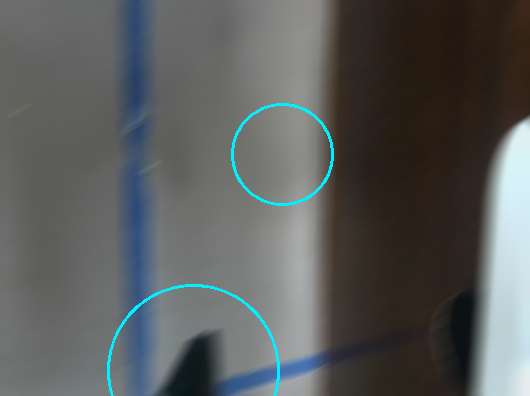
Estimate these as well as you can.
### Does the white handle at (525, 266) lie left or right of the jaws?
Right.

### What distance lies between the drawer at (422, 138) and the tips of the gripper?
8 centimetres.

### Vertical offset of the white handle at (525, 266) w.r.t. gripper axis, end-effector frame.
Up 4 centimetres.

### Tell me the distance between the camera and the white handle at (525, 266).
10 centimetres.

